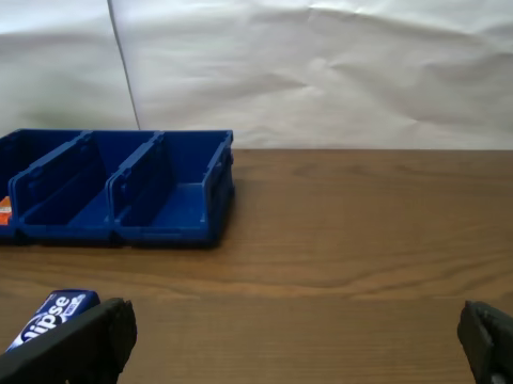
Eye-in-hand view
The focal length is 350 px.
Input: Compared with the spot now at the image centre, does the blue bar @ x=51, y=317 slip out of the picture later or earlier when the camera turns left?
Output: later
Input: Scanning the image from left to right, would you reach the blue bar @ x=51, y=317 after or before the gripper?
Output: before
